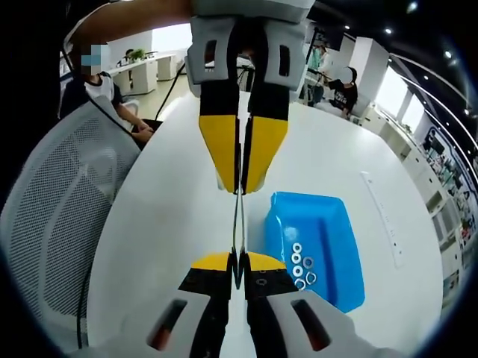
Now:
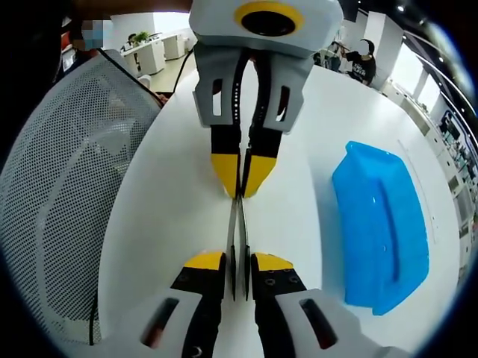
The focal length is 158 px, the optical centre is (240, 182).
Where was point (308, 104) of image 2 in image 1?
hidden
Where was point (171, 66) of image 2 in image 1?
[162, 87]
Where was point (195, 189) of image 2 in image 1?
[160, 224]
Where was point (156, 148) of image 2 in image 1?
[135, 188]
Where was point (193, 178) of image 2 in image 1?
[159, 216]
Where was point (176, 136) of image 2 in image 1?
[151, 179]
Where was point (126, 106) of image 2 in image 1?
[114, 149]
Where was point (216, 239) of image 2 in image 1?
[172, 259]
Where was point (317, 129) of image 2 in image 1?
hidden
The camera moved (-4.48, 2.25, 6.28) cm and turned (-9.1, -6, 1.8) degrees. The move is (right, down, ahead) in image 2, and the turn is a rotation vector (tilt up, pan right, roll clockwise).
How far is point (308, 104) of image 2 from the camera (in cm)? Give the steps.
Same point in image 1: hidden, so can't triangulate
Depth ≈ 26.2 cm
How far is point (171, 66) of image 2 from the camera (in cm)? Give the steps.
Same point in image 1: (162, 87)
Lens distortion: too large to triangulate
Depth ≈ 241.0 cm
